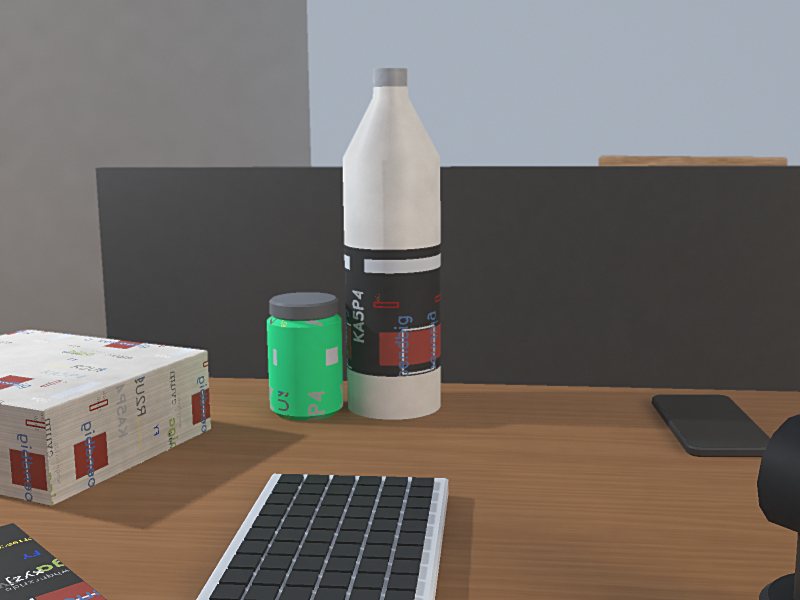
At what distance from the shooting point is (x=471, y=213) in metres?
1.32

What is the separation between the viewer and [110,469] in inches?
30.13

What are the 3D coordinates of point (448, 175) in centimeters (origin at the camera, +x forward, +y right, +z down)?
(131.0, 6.4, -16.3)

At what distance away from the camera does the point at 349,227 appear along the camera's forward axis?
89.2 centimetres

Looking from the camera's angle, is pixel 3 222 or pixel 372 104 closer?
pixel 372 104

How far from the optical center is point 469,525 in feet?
2.21

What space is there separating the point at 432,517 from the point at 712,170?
78.3 centimetres

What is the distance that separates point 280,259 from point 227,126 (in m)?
3.69

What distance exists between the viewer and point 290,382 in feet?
2.92

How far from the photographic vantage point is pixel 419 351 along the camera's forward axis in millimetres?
898

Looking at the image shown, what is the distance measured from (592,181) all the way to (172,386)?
675mm

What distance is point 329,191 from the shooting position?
4.374 ft

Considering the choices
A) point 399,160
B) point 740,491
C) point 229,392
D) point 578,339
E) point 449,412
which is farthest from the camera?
point 578,339

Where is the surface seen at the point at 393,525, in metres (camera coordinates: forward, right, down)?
(0.634, -0.004, 0.143)

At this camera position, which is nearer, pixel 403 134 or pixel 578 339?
pixel 403 134

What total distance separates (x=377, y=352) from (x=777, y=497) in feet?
1.51

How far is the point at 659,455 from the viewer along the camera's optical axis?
2.639ft
